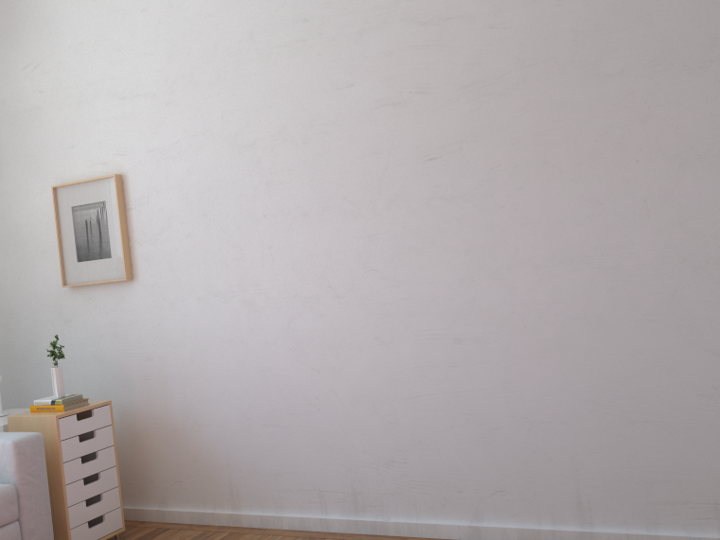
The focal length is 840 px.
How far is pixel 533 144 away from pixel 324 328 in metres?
1.18

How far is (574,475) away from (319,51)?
2.02 m

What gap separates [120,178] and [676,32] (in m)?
2.58

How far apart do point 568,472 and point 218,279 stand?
5.74ft

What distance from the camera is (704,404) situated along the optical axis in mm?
3022

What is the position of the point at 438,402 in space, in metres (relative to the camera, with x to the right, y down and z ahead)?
(0.32, 0.54, 3.45)

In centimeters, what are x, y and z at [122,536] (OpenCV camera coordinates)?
(-112, 125, 393)

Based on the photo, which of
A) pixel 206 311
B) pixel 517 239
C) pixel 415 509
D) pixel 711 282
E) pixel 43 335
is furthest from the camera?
pixel 43 335

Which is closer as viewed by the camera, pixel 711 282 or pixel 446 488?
pixel 711 282

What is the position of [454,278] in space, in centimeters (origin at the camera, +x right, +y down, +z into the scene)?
(38, 3, 339)

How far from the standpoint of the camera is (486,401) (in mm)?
3366

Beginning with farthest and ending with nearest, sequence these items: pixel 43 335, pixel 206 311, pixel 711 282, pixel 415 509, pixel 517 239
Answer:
pixel 43 335 → pixel 206 311 → pixel 415 509 → pixel 517 239 → pixel 711 282

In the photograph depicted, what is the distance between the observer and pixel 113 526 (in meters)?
3.85

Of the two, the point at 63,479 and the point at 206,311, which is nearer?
the point at 63,479

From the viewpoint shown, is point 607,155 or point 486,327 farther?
point 486,327

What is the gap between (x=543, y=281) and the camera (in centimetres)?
324

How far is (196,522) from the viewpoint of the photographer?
4004 mm

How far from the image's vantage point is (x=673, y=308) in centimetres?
305

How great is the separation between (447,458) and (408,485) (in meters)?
0.22

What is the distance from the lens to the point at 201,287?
394 centimetres

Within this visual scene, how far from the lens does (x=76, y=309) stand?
4.29 m

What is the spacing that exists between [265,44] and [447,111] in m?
0.92

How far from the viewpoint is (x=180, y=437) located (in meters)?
4.04
